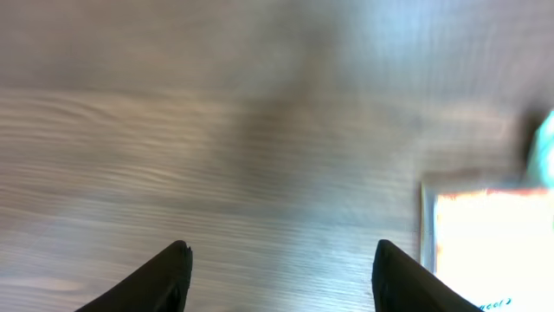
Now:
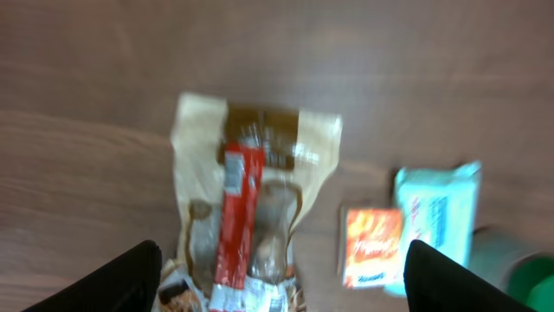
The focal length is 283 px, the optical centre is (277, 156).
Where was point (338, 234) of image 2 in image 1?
[418, 229]
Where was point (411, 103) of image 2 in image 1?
out of view
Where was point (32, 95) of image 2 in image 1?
out of view
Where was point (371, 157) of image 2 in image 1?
[483, 90]
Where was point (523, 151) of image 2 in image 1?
out of view
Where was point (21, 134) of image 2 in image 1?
out of view
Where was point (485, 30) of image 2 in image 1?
out of view
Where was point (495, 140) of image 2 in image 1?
out of view
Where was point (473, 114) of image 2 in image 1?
out of view
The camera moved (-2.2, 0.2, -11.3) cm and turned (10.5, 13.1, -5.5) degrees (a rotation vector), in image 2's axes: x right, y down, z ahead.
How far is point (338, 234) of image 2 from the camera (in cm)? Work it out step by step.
Match in image 1: (418, 229)
Lens distortion: small
Without the rotation = (418, 229) rotated by (-10.5, -13.1, 5.5) degrees = (341, 290)
Disparity in y = 290 − 234 = 56 px
Pixels from centre = 290 − 156 = 134 px
Depth = (focal length × move down − pixels from centre × move ahead) / disparity = (283 × 0.2 − 134 × (-11.3)) / 56 = (56.6 − (-1514.2)) / 56 = 1570.8 / 56 = 28.1 cm
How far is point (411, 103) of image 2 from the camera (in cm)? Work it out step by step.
Match in image 1: out of view, so can't triangulate
Estimated depth ≈ 27.5 cm
